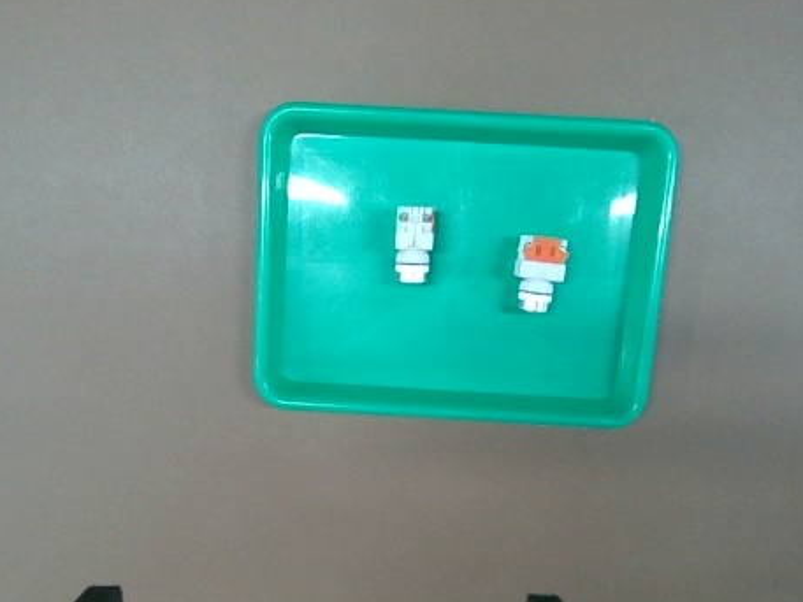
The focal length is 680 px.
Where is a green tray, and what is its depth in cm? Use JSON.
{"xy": [352, 341], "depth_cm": 60.1}
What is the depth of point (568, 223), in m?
0.58
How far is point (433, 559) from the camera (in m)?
0.64
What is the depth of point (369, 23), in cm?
55.1
